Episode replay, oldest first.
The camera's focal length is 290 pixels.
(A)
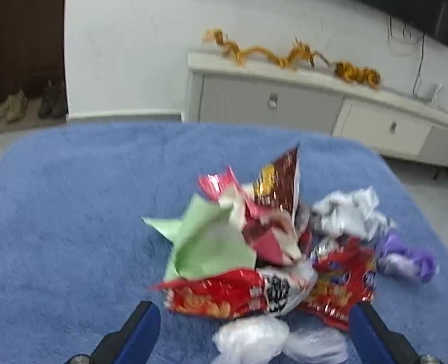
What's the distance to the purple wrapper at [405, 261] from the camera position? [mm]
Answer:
209 millimeters
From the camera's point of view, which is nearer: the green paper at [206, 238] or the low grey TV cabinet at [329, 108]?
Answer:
the green paper
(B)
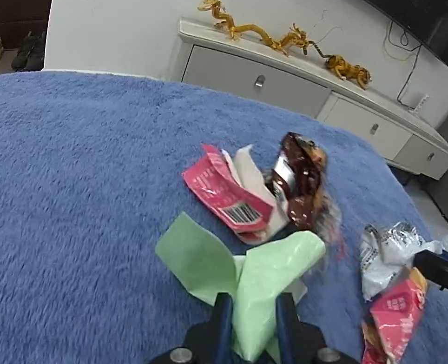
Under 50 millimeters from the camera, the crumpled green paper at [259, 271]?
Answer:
nope
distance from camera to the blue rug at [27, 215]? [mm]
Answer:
154 millimeters
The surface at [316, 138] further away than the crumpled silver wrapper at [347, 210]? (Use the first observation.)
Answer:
yep
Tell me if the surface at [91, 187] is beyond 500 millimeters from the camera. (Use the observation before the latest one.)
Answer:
nope
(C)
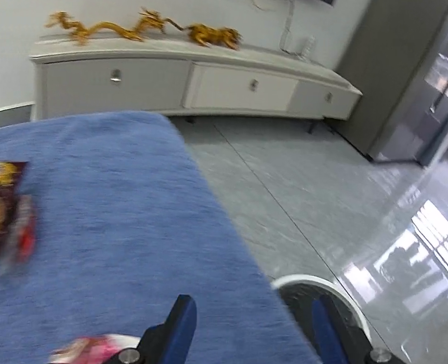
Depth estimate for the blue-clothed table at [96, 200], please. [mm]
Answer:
277 millimeters
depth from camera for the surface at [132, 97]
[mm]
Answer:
1064 millimeters
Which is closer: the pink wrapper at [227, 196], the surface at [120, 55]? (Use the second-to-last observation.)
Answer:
the pink wrapper at [227, 196]
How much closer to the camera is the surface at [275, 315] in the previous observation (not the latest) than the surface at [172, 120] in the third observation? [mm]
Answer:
1288 millimeters
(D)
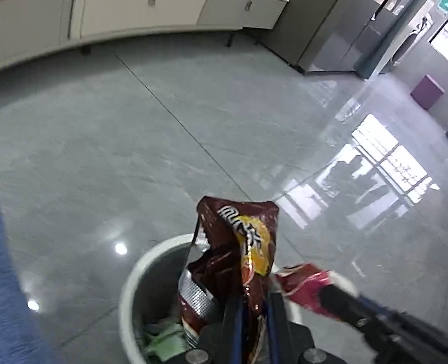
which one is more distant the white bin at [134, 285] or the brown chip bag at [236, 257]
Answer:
the white bin
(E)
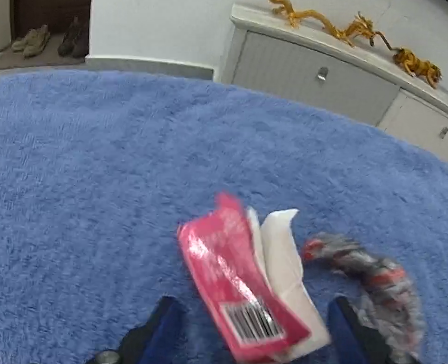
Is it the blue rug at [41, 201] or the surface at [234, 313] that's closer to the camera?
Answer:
the surface at [234, 313]
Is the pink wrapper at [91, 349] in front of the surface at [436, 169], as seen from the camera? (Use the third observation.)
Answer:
yep
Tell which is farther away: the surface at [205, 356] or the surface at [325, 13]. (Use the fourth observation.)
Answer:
the surface at [325, 13]
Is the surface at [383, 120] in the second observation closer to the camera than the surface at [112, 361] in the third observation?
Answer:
nope
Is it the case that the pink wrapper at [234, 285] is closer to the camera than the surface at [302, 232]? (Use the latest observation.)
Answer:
yep
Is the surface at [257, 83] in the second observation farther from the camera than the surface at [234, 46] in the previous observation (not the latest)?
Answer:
nope
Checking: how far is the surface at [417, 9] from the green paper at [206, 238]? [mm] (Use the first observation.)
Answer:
1603 millimeters
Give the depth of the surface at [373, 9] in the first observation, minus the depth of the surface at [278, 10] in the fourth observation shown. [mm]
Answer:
-345 millimeters
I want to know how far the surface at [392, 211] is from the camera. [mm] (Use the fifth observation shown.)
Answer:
190 millimeters
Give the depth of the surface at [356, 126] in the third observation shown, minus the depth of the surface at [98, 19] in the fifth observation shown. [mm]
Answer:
787 millimeters
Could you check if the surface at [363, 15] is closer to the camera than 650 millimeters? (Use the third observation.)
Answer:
nope
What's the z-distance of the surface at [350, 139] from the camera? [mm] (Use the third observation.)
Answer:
1842 millimeters
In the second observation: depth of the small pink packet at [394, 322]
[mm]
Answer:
145 millimeters
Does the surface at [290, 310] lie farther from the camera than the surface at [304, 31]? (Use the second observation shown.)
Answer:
nope
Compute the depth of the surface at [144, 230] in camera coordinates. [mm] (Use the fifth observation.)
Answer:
143 millimeters
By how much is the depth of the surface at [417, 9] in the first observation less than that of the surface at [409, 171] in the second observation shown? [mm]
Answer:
479 millimeters
